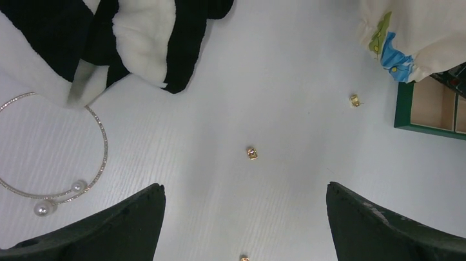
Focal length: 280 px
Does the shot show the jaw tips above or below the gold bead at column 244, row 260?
above
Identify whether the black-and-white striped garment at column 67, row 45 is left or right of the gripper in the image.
left
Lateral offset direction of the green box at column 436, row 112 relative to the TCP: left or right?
right
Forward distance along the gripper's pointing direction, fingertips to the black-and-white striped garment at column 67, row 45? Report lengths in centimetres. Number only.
13.7
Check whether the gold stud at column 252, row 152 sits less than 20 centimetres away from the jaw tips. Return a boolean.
true
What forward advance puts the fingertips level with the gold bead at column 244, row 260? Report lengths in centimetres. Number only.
2.5
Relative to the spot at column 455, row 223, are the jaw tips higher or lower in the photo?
higher
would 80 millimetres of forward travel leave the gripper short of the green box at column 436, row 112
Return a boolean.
true
